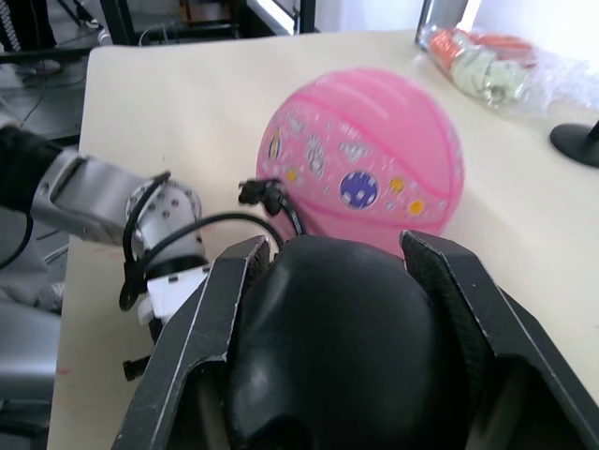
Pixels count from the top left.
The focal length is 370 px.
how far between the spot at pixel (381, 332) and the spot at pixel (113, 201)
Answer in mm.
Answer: Around 272 millimeters.
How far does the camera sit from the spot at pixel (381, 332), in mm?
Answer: Around 62 millimeters.
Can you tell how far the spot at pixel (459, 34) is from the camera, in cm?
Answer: Around 66.1 centimeters.
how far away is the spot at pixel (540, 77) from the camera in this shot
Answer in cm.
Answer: Around 55.6 centimeters.
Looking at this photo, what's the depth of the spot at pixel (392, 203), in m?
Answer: Around 0.250 meters.
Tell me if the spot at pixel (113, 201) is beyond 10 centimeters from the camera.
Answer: Yes.
